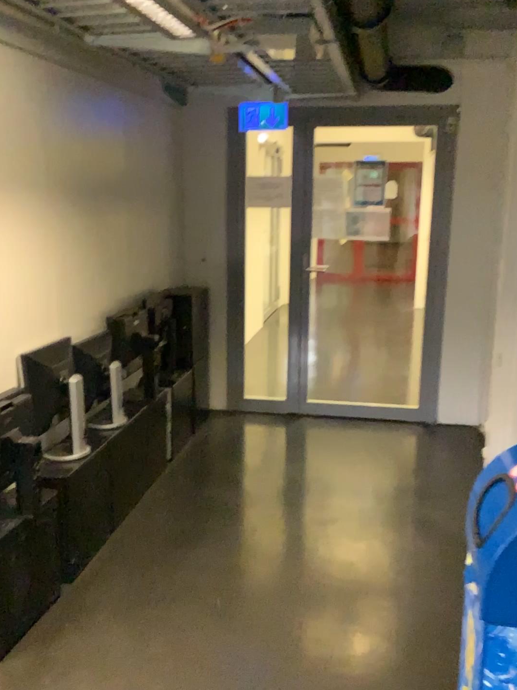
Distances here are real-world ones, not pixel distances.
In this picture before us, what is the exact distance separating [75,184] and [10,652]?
1.99 metres

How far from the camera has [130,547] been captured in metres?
3.43

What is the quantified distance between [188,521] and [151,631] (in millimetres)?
931

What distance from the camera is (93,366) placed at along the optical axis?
3.59m

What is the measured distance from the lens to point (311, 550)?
3.44 m

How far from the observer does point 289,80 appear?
4057 mm

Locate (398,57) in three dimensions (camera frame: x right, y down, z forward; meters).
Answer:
(0.78, -1.59, 4.34)

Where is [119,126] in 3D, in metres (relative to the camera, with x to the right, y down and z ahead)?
(-0.73, -1.14, 4.06)

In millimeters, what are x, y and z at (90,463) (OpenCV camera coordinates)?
(-741, 525, 3403)

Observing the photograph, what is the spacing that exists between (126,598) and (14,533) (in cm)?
59

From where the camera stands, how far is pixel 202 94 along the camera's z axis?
4695mm

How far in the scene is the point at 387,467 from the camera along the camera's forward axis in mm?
4462

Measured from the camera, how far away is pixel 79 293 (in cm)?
363

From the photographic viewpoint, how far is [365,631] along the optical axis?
2821mm

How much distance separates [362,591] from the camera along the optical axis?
10.2ft

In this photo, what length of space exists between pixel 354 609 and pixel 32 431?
1440 mm

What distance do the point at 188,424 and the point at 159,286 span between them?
896 millimetres

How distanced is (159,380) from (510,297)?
1984 mm
